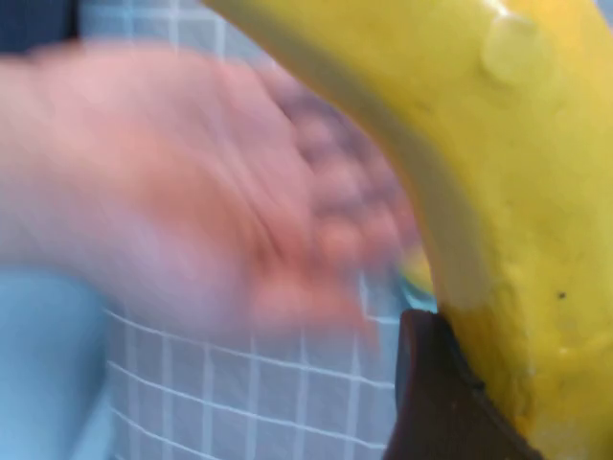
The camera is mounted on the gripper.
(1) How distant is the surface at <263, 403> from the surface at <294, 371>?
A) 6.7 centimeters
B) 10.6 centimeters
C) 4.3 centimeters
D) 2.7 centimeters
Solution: C
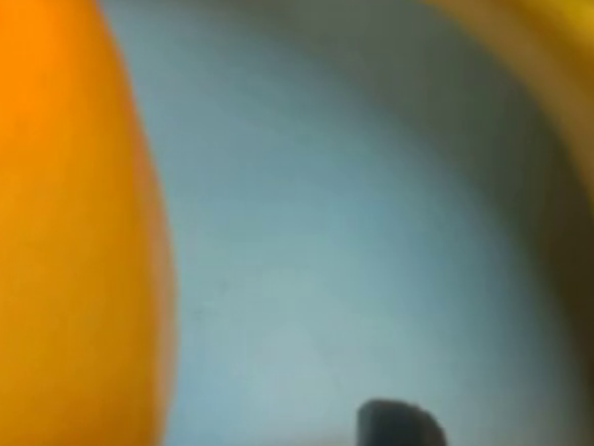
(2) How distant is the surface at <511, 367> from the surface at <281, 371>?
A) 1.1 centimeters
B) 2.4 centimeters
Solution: B
